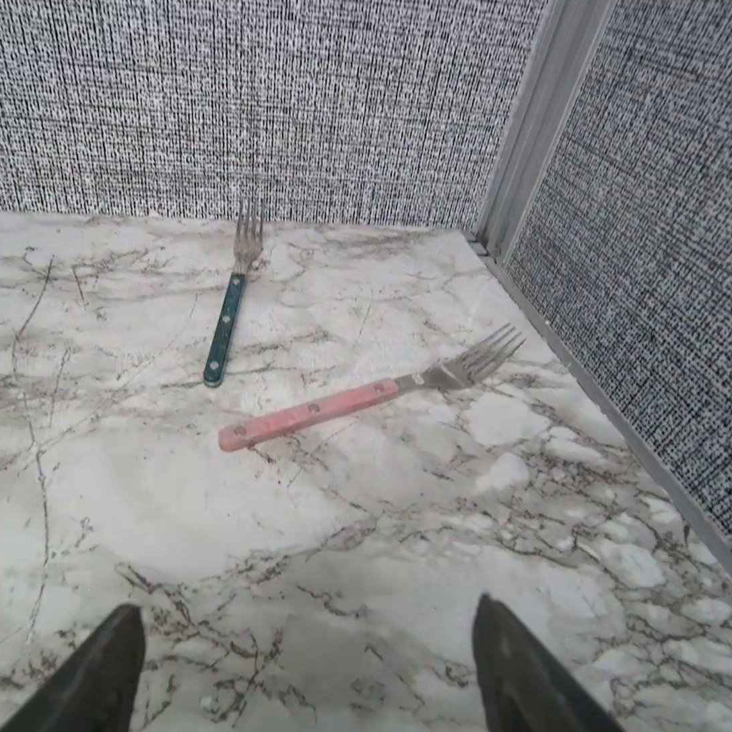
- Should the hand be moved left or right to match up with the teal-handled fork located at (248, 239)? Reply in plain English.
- Measured against the claw, the teal-handled fork located at (248, 239) lies left.
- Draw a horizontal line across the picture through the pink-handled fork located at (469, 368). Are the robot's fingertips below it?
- Yes.
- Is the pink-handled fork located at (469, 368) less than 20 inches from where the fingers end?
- Yes.
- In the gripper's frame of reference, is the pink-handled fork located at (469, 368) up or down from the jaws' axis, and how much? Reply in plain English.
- For the arm to point straight at the pink-handled fork located at (469, 368), its up/down shift in the tool frame is 2.2 inches down.
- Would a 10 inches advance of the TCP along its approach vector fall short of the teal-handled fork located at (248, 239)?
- Yes.
